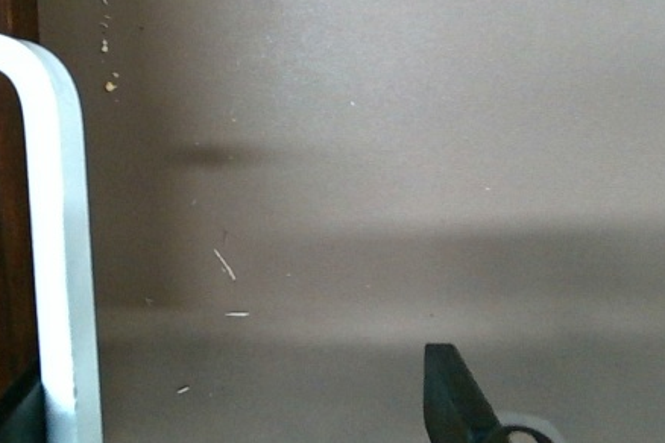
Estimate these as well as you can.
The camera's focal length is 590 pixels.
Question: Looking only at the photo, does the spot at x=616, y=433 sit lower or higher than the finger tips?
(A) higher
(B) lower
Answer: B

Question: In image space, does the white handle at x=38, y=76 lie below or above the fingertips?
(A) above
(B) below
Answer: A

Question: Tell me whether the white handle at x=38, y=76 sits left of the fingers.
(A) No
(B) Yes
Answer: B

